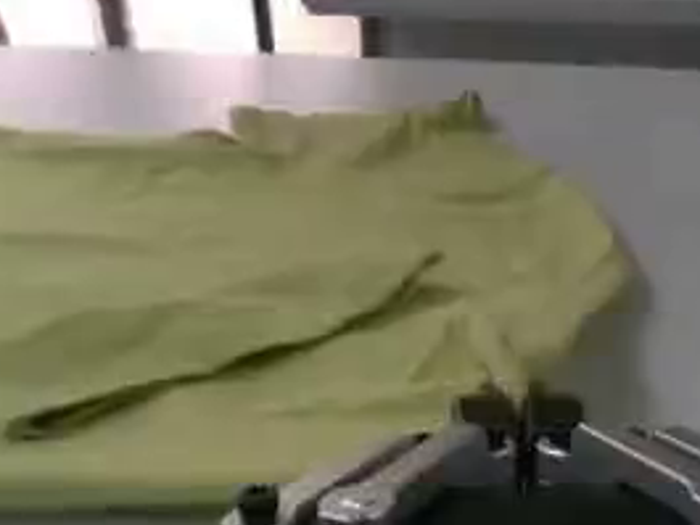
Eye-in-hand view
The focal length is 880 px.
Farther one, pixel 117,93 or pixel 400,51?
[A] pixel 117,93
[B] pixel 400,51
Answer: B
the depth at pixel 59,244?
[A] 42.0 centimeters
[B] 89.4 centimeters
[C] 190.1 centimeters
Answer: A
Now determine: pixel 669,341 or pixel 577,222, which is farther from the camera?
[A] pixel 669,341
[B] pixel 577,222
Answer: B
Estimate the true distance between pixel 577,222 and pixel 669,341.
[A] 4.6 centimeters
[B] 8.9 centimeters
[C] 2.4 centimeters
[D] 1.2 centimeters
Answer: B
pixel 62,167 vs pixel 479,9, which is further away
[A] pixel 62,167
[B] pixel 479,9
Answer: B
